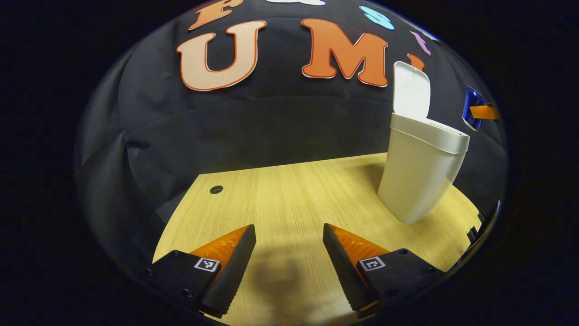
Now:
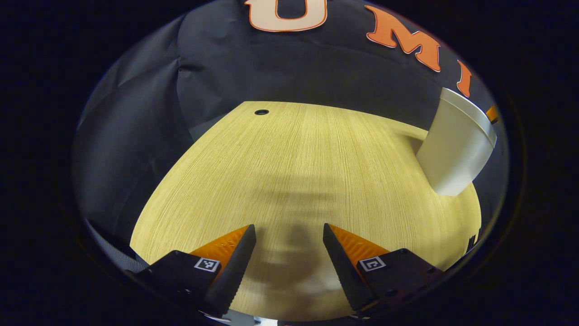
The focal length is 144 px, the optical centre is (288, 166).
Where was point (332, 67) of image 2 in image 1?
[267, 124]
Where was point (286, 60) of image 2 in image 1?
[226, 127]
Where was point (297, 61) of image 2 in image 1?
[236, 126]
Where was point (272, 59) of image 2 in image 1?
[214, 128]
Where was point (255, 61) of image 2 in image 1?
[201, 131]
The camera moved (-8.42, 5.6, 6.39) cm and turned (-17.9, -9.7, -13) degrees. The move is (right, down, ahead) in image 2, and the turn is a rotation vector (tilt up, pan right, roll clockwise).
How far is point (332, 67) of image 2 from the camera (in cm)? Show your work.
Match in image 1: (267, 124)
Lens distortion: too large to triangulate
Depth by eye ≈ 35.8 cm
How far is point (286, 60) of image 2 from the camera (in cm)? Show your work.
Match in image 1: (226, 127)
Lens distortion: too large to triangulate
Depth by eye ≈ 35.9 cm
